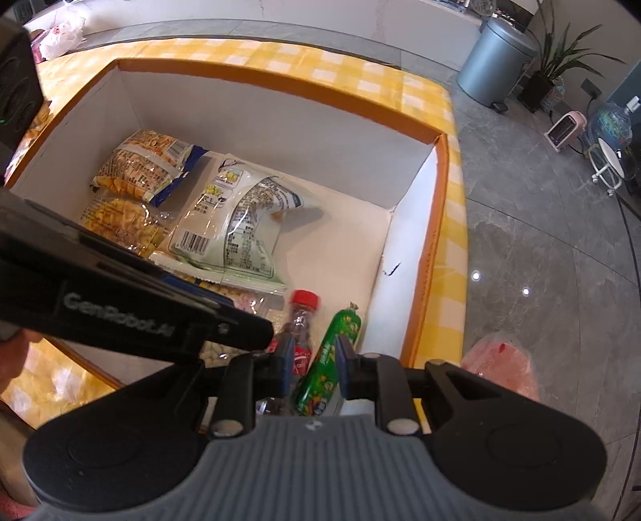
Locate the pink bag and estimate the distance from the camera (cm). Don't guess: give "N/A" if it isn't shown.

<505, 365>, 42.2 cm

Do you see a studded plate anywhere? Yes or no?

No

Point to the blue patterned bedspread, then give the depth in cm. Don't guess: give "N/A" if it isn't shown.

N/A

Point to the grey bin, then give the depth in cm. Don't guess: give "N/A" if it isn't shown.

<497, 56>, 81.0 cm

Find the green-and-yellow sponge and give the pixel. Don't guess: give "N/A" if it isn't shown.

N/A

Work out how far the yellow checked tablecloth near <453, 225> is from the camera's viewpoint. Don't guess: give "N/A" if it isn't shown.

28.9 cm

